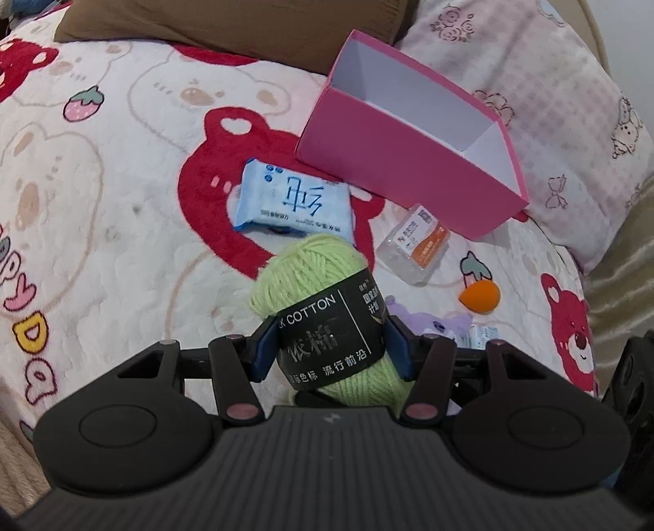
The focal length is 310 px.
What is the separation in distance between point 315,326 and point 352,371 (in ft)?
0.093

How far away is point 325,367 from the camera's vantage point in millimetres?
137

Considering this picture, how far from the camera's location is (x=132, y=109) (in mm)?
290

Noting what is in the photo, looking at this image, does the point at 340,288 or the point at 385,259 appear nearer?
the point at 340,288

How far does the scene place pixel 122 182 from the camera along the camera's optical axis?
0.244 meters

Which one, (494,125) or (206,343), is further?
(494,125)

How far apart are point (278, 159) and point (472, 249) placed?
0.946 feet

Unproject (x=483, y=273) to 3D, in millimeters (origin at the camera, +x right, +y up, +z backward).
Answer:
(214, -29, -386)

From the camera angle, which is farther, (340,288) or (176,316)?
(176,316)

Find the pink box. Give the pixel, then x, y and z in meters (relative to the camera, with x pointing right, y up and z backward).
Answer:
(413,163), at (0.092, 0.097, -0.319)

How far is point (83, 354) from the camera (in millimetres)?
162

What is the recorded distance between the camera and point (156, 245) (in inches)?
9.09

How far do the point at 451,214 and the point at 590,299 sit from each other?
0.819 meters

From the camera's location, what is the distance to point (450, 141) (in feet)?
1.624

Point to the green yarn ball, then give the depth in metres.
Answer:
(323, 286), 0.144 metres

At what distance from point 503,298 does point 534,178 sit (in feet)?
0.881

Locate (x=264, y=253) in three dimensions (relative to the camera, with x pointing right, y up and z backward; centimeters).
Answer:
(-5.9, -0.1, -27.5)

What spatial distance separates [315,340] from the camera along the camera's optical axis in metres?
0.138

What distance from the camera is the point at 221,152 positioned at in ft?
1.019
